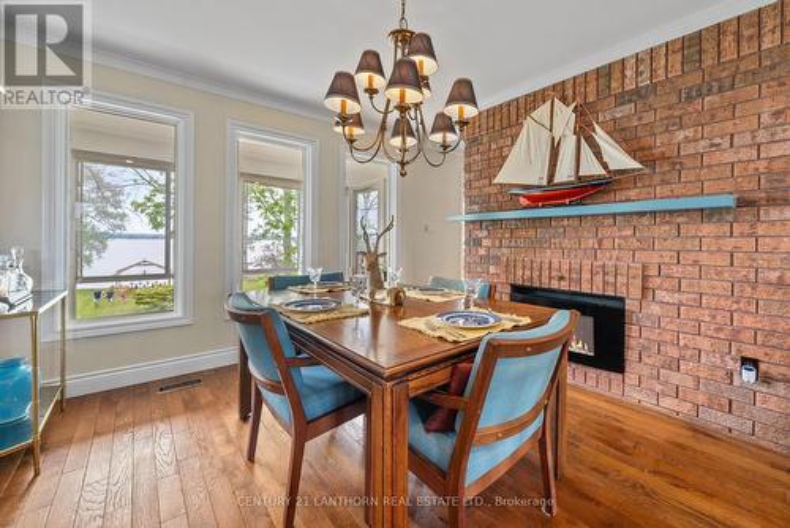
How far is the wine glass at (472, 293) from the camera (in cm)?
179.3
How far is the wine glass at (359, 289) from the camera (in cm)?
190.1
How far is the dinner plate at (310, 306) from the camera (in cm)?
170.1
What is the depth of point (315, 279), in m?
2.129
